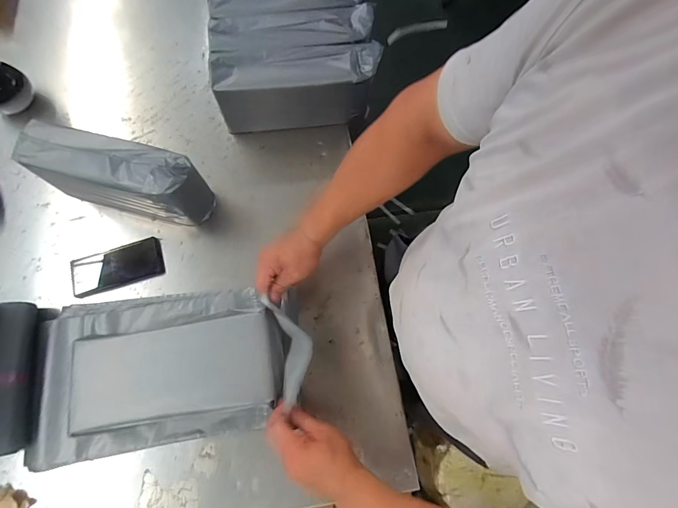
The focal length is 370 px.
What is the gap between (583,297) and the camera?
0.22 metres

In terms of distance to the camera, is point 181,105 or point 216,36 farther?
point 181,105

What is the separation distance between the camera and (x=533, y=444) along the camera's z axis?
0.893 feet

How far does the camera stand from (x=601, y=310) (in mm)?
212

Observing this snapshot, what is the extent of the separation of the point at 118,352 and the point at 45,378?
0.673 ft

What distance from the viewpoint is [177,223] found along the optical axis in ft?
2.36

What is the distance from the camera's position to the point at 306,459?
1.602 feet

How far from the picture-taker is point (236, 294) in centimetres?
65.9

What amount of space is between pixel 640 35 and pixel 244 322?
528 mm

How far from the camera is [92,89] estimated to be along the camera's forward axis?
2.920 ft

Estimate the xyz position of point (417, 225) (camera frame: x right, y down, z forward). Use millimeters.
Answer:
(340, -128, 1641)

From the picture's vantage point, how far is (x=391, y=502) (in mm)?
452

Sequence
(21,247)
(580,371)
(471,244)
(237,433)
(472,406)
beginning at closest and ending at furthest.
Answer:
(580,371)
(471,244)
(472,406)
(237,433)
(21,247)

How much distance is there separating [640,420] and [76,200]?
2.931 ft

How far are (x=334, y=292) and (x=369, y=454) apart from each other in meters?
0.27

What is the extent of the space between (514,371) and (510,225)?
10.7 centimetres

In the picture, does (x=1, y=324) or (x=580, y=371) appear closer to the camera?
(x=580, y=371)

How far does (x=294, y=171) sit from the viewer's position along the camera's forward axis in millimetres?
746

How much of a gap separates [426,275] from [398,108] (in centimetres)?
20.9

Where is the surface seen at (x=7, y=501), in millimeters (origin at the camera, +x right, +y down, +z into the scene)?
(-526, 391, 574)

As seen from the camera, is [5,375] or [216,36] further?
[216,36]

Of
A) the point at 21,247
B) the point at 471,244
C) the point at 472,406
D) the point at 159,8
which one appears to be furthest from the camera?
the point at 159,8

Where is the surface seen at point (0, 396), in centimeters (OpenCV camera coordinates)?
(-54.5, 22.8, 57.2)
